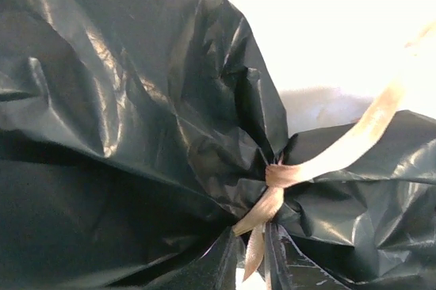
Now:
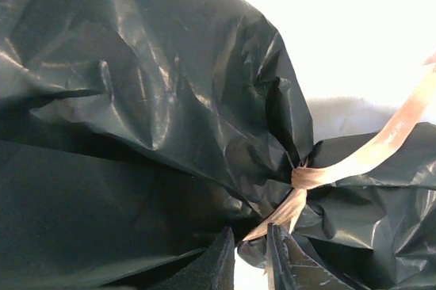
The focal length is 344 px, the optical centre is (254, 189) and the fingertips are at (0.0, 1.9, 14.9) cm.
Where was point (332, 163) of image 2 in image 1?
[308, 158]
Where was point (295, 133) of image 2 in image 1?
[267, 127]
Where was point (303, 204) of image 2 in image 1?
[280, 203]
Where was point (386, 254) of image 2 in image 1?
[368, 248]
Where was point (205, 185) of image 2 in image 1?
[169, 189]
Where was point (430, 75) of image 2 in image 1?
[409, 59]
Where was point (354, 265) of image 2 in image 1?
[336, 260]
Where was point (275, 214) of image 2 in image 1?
[250, 214]
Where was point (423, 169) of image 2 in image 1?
[404, 161]
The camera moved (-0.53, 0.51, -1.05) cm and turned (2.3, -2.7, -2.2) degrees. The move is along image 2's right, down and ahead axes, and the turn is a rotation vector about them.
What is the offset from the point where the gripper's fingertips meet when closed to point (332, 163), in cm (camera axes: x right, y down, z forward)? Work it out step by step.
Same point in image 1: (308, 158)
Lens distortion: small
Without the rotation = (308, 158) rotated by (-2.3, 2.7, 2.2) degrees = (325, 174)
Disparity in y = 174 - 163 = 11 px
Pixels from centre = 174 - 189 = -15 px
Depth = (focal length * move down - pixels from centre * move ahead) / disparity = (344 * 0.51 - (-15) * (-1.05)) / 11 = (175.44 - 15.75) / 11 = 159.69 / 11 = 14.5 cm
Right of the camera = (x - centre x) * depth / focal length = (332 - 254) * 14.5 / 344 = 3.3 cm
Down from the camera = (y - centre y) * depth / focal length = (163 - 189) * 14.5 / 344 = -1.1 cm
Offset = (right, down, depth) - fingertips = (3.3, -1.1, 14.5) - (0.0, 1.9, 14.9) = (3.3, -3.0, -0.4) cm
Between the fingers? no
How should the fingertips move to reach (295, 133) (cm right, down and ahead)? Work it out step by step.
Same point in image 1: (267, 127)
Lens distortion: small
Without the rotation = (267, 127) rotated by (-2.3, 2.7, 2.2) degrees = (285, 142)
Disparity in x = 285 - 295 = -10 px
Pixels from centre = 285 - 254 = 31 px
Depth = (focal length * move right - pixels from centre * move ahead) / disparity = (344 * (-0.53) - 31 * (-1.05)) / (-10) = (-182.32 - (-32.55)) / (-10) = -149.77 / (-10) = 15.0 cm
Right of the camera = (x - centre x) * depth / focal length = (295 - 254) * 15.0 / 344 = 1.8 cm
Down from the camera = (y - centre y) * depth / focal length = (133 - 189) * 15.0 / 344 = -2.4 cm
Offset = (right, down, depth) - fingertips = (1.8, -2.4, 15.0) - (0.0, 1.9, 14.9) = (1.8, -4.3, 0.1) cm
Between the fingers? no
